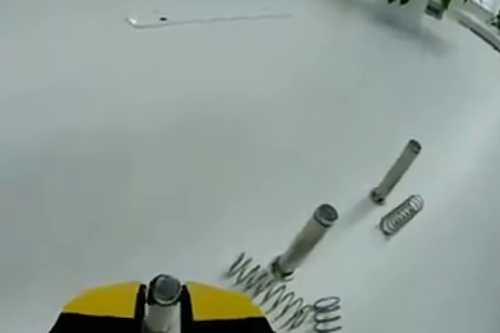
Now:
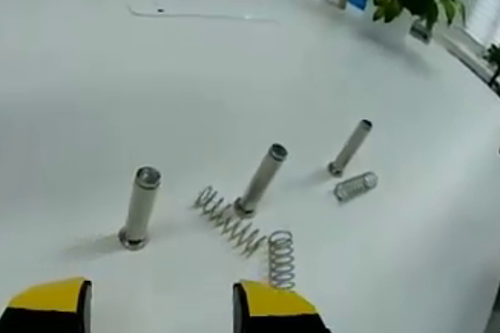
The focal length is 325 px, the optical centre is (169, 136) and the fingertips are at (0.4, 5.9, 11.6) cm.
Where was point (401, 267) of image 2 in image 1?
[449, 302]
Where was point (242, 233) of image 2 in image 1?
[281, 303]
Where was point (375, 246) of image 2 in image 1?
[423, 284]
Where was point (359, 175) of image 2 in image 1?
[404, 201]
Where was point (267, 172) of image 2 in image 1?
[313, 236]
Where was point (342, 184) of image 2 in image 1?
[388, 216]
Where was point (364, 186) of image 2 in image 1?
[410, 212]
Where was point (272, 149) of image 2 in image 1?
[318, 213]
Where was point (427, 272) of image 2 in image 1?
[474, 299]
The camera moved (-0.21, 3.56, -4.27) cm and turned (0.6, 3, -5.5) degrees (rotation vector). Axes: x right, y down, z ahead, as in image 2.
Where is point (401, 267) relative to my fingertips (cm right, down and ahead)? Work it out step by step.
In image 1: (449, 302)
Lens distortion: too large to triangulate
Estimated depth ~ 19.8 cm
Right of the camera ~ 18.8 cm
Down from the camera ~ 10.7 cm
From the fingertips = (right, down, depth) - fingertips = (18.8, 10.7, 19.8) - (0.4, 5.9, 11.6) = (18.4, 4.8, 8.2) cm
Between the fingers? no
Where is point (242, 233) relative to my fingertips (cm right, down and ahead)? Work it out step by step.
In image 1: (281, 303)
Lens distortion: too large to triangulate
Estimated depth ~ 20.2 cm
Right of the camera ~ 4.8 cm
Down from the camera ~ 6.4 cm
From the fingertips = (right, down, depth) - fingertips = (4.8, 6.4, 20.2) - (0.4, 5.9, 11.6) = (4.4, 0.5, 8.6) cm
Between the fingers? no
